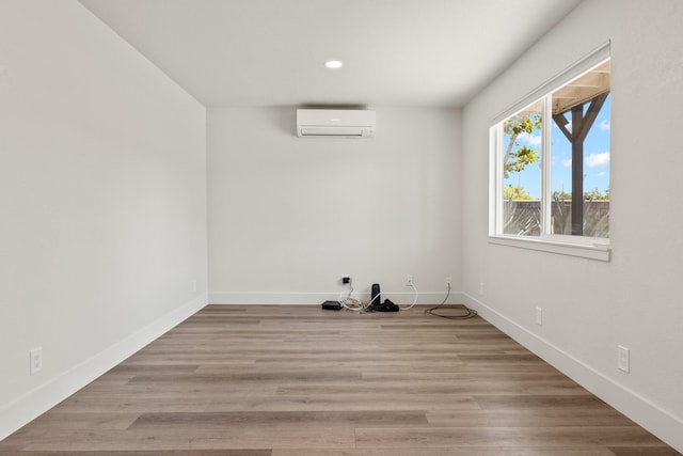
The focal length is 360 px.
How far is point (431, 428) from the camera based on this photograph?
1.79 metres

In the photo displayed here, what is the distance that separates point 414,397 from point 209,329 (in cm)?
216

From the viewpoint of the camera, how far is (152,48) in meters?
2.86

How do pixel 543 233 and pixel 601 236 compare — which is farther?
pixel 543 233

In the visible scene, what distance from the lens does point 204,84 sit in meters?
3.66

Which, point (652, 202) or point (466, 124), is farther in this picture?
point (466, 124)

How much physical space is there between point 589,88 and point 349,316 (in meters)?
2.90

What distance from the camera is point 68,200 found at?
84.4 inches

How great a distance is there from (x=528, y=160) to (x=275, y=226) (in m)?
2.83

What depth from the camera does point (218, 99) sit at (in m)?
4.13

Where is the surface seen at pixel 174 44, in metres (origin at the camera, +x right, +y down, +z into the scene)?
(-1.29, -1.41, 2.78)

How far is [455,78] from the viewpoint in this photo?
11.4 ft

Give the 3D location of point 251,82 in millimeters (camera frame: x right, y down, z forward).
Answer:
(-895, -1441, 3590)

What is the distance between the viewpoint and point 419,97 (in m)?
4.06

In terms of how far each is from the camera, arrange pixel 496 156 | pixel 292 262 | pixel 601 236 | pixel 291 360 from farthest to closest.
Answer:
pixel 292 262 → pixel 496 156 → pixel 291 360 → pixel 601 236

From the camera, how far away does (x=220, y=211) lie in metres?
4.45

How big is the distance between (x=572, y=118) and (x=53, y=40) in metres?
3.30

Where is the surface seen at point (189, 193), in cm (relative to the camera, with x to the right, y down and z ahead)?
(-166, -37, 395)

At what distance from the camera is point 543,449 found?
5.39ft

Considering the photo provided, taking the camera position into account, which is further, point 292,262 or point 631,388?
point 292,262

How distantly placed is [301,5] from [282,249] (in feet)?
9.11

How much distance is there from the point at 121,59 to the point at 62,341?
1991mm

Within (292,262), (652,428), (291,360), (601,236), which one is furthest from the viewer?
(292,262)
